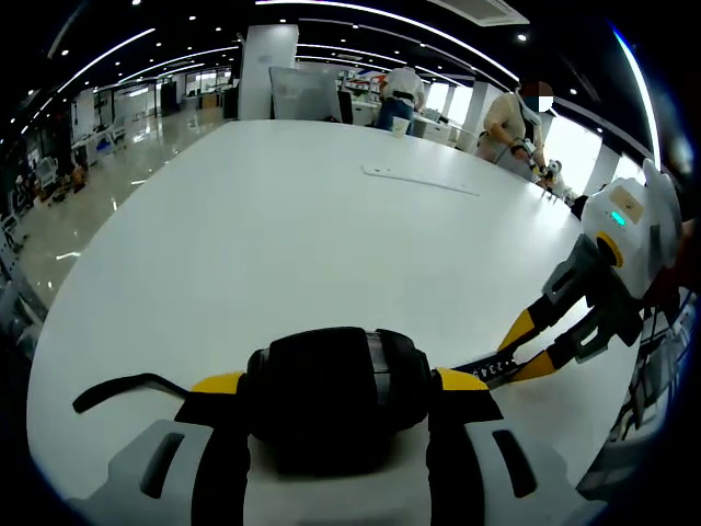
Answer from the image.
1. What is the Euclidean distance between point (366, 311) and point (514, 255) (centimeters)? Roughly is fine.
Approximately 31 centimeters
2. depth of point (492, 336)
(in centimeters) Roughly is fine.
Approximately 20 centimeters
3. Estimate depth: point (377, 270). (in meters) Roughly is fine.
Approximately 0.24 meters
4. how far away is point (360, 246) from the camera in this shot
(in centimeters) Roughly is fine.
Approximately 26 centimeters
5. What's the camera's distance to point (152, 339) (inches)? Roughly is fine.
Approximately 5 inches
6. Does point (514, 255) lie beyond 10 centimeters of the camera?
Yep
